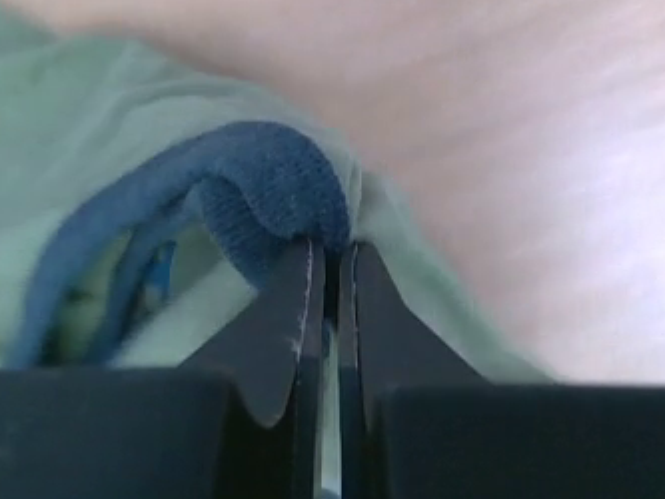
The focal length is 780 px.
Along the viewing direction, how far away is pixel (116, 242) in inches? 10.5 inches
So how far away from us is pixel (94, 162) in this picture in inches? 10.9 inches
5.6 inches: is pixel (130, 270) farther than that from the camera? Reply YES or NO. YES
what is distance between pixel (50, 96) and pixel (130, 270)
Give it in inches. 2.9 inches
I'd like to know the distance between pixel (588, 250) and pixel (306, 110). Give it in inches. 5.0 inches
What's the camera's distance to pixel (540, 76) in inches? 12.1 inches
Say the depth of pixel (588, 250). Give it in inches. 12.4 inches
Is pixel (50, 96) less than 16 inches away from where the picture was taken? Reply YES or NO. YES
